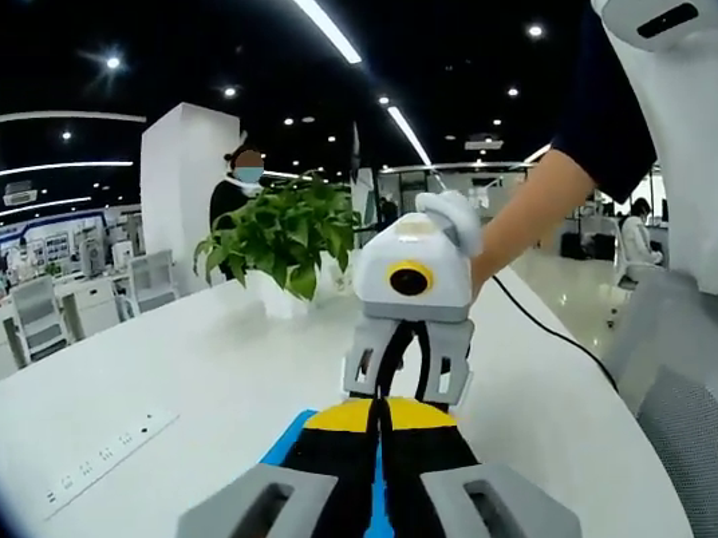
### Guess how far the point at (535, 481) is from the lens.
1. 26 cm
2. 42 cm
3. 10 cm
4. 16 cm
4. 16 cm

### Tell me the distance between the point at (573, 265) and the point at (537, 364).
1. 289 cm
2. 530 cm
2. 530 cm

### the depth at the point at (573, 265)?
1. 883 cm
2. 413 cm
2. 413 cm

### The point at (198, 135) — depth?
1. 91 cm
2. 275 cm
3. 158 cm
2. 275 cm

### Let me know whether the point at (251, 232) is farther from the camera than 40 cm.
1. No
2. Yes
2. Yes

